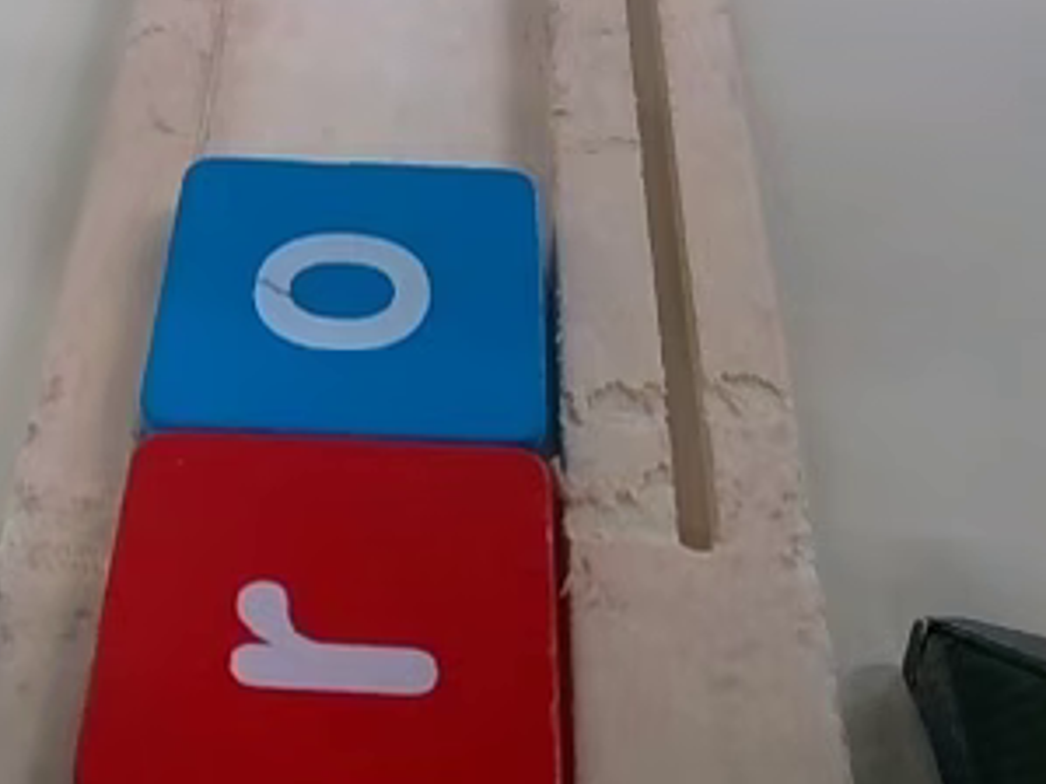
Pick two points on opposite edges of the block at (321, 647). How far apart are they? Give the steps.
True span: about 3.0 cm
Edge pixels: (100, 635), (561, 662)
Apparent span = sqrt((561 - 100)^2 + (662 - 635)^2) = 462 px
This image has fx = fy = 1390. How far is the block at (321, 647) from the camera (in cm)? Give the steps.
Distance from the camera = focal length * true span / apparent span = 1390 * 3.0 / 462 = 9.0 cm
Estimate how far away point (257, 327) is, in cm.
10.5
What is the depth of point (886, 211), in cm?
13.7
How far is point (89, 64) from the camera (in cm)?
14.9
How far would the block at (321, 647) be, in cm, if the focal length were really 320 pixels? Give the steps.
Distance from the camera = focal length * true span / apparent span = 320 * 3.0 / 462 = 2.1 cm
